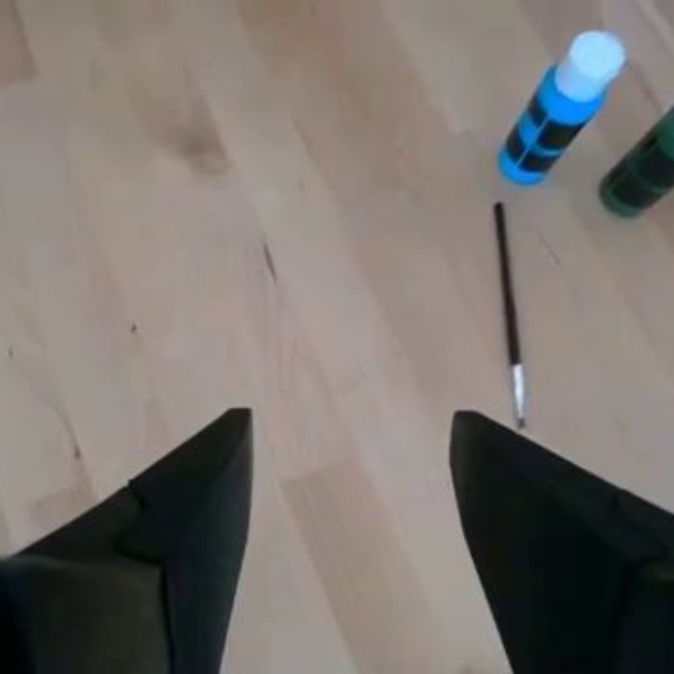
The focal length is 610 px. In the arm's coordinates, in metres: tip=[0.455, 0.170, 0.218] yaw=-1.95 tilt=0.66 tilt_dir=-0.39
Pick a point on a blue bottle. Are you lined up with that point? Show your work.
Blue bottle: pixel (573, 90)
Where the gripper would land if lowered straight down: (318, 495)
Error right in the picture ~ 0.129 m
Error up in the picture ~ 0.197 m
Picture right, in the arm's axes = (cos(yaw), sin(yaw)) = (cos(-1.95), sin(-1.95)) = (-0.370, -0.929)
Picture up, in the arm's axes = (-sin(yaw), cos(yaw)) = (0.929, -0.370)
Move = error right * picture right + error up * picture up = 0.129 * (-0.370, -0.929) + 0.197 * (0.929, -0.370) = (0.135, -0.193) m
New position = tip + move = (0.455, 0.170) + (0.135, -0.193) = (0.590, -0.023) m
Distance to move = sqrt(0.135**2 + (-0.193)**2) = 0.236 m
Lined up (within 0.02 m)? 0.236 >= 0.02, so no
